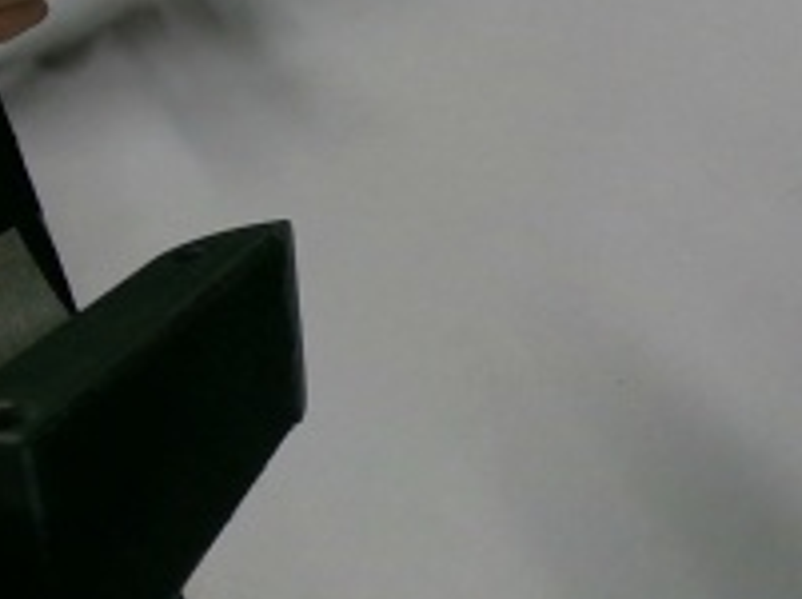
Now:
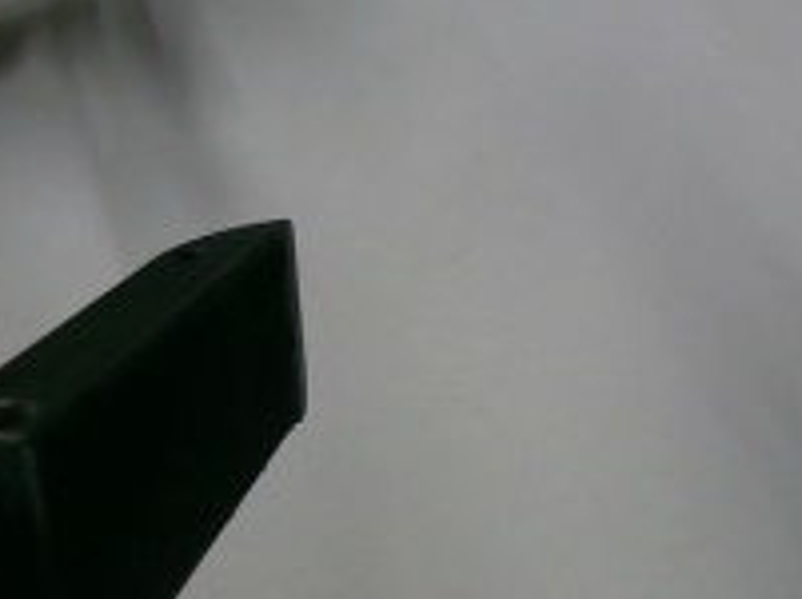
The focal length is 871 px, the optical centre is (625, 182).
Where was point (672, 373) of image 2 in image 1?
[759, 76]
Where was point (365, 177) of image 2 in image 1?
[435, 39]
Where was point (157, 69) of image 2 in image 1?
[224, 29]
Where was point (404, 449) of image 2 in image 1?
[510, 202]
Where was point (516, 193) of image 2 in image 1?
[581, 9]
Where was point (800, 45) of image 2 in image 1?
out of view
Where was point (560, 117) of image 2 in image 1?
out of view
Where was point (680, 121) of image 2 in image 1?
out of view
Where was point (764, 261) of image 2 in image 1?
out of view
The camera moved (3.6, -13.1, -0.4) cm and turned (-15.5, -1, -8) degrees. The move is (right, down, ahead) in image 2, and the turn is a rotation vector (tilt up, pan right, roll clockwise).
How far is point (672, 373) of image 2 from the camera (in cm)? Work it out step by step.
Same point in image 1: (759, 76)
Lens distortion: small
Corrected for the turn = (759, 76) rotated by (15.5, 1, 8) degrees = (816, -154)
Parallax in y = -154 - 373 = -527 px
Pixels from centre = -154 - 182 = -336 px
Depth = (focal length * move down - pixels from centre * move ahead) / parallax = (871 * (-13.1) - (-336) * (-0.4)) / (-527) = (-11410.1 - 134.4) / (-527) = -11544.5 / (-527) = 21.9 cm
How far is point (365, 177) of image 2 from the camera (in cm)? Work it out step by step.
Same point in image 1: (435, 39)
Lens distortion: small
Corrected for the turn = (435, 39) rotated by (15.5, 1, 8) degrees = (475, -247)
Parallax in y = -247 - 177 = -424 px
Pixels from centre = -247 - 182 = -429 px
Depth = (focal length * move down - pixels from centre * move ahead) / parallax = (871 * (-13.1) - (-429) * (-0.4)) / (-424) = (-11410.1 - 171.6) / (-424) = -11581.7 / (-424) = 27.3 cm
